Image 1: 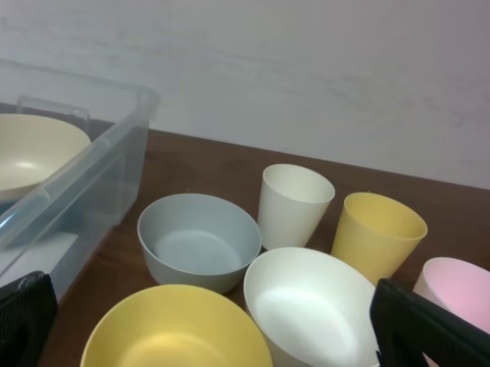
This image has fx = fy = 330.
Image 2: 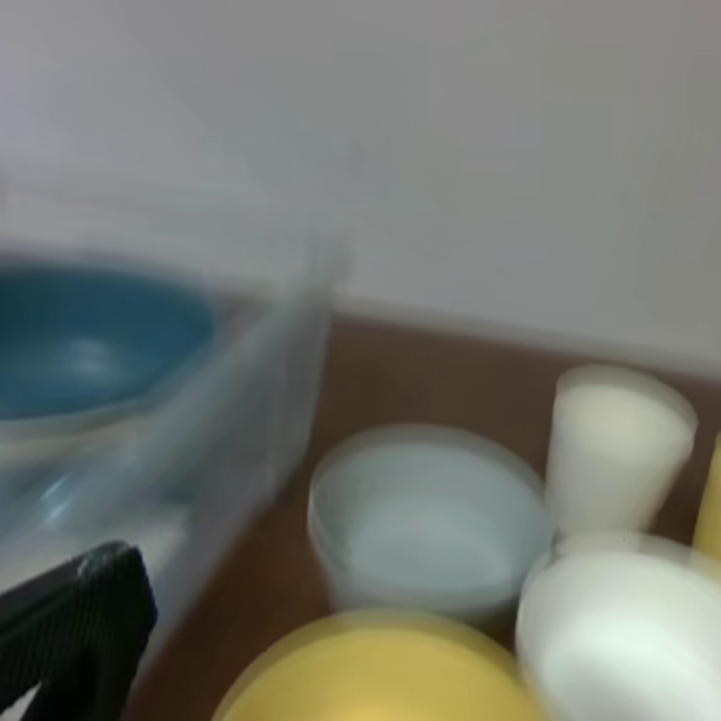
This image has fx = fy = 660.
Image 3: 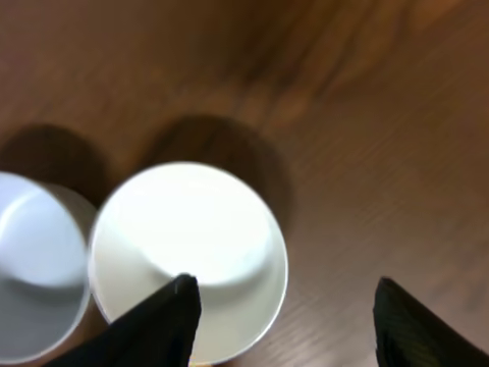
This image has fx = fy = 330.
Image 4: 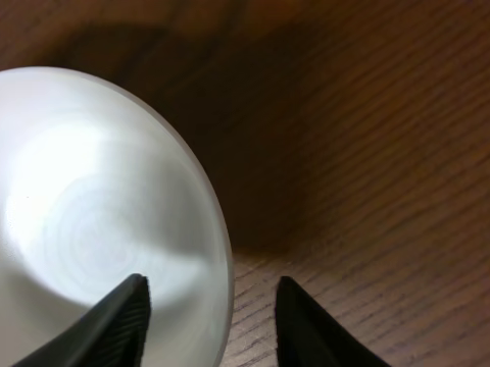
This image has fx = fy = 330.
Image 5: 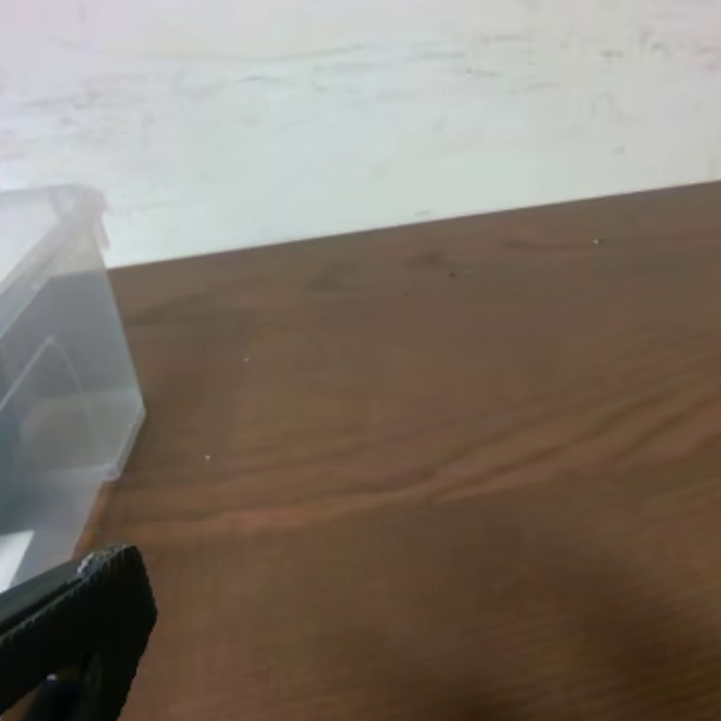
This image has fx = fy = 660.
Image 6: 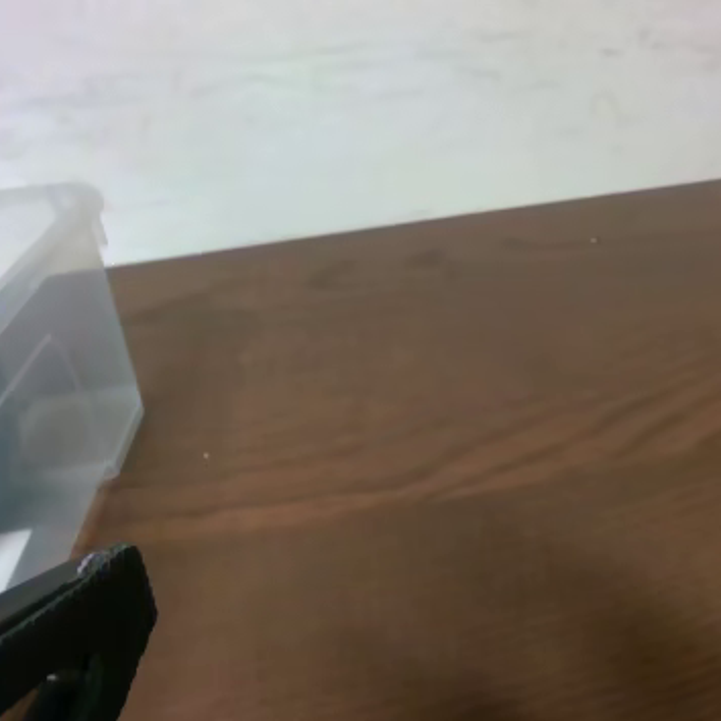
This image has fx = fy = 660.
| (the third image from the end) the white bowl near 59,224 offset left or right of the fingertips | Left: 6.6 centimetres |
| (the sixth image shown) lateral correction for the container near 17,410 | Left |
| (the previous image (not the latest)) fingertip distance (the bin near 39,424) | 26.6 centimetres |
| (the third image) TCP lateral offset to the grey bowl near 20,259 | Left: 20.3 centimetres |
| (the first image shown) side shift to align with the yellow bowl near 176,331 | Left: 2.6 centimetres |
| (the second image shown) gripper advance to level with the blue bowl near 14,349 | 26.9 centimetres |
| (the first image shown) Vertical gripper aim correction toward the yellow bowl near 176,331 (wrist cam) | Down |
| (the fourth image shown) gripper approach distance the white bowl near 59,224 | 5.2 centimetres |
